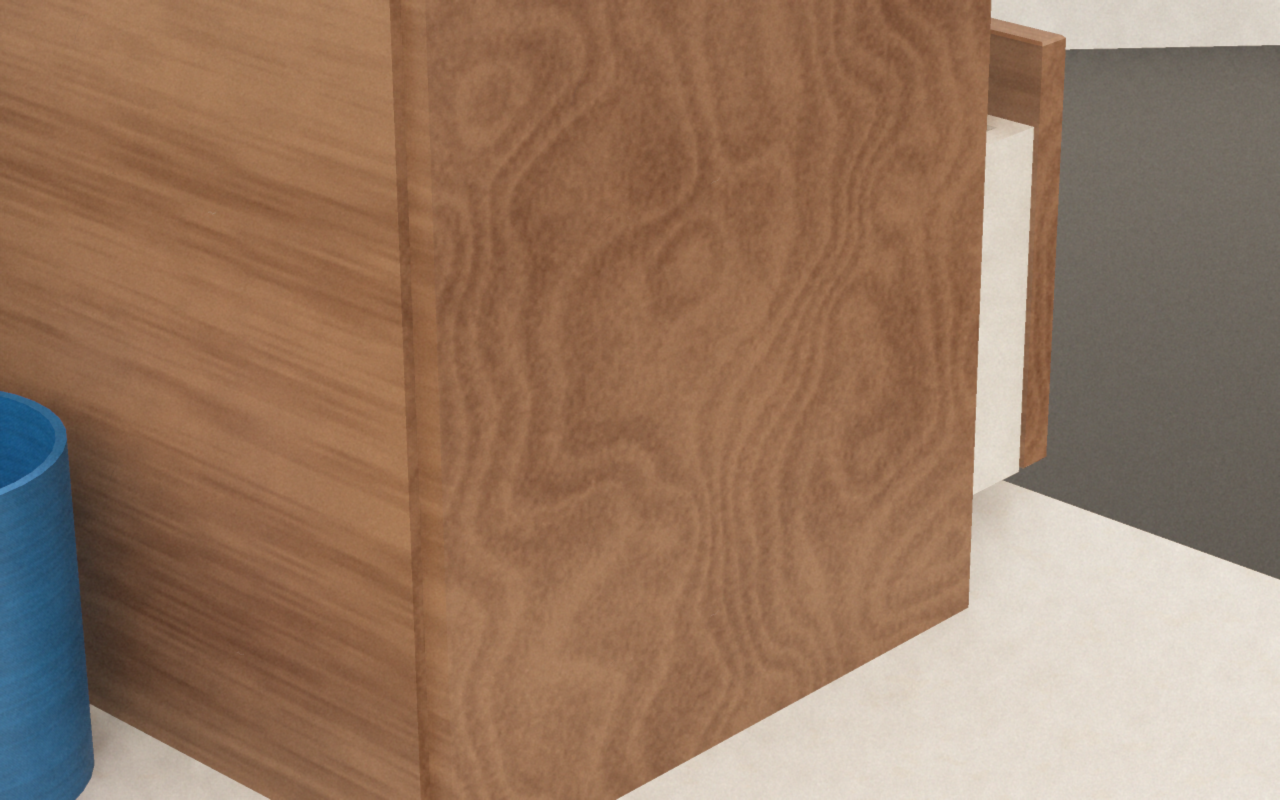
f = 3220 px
Input: For this image, is the camera closer to pixel (1095, 226) or not, when compared with pixel (415, 50)?
Output: no
Input: Determine whether pixel (897, 221) is positioned at a distance of less than 0.6 m from the camera.
Output: no
Input: What depth would a depth sensor at the camera report for pixel (432, 574)? I need it in metres. Digits only.
Output: 0.81
Input: What's nearer the camera in this picture, pixel (1198, 516) or pixel (1065, 164)?
Output: pixel (1198, 516)
Input: What's the z-distance of pixel (1072, 177) from the camera? I need it in metres. Digits only.
Output: 3.99
Input: In three-dimensional space, how far apart are pixel (1198, 516) and pixel (897, 221)? I need it in metres. Digits only.
Output: 2.24
Input: How much is the distance from pixel (432, 574) to pixel (1072, 177)? I need it in metres. Digits only.
Output: 3.25
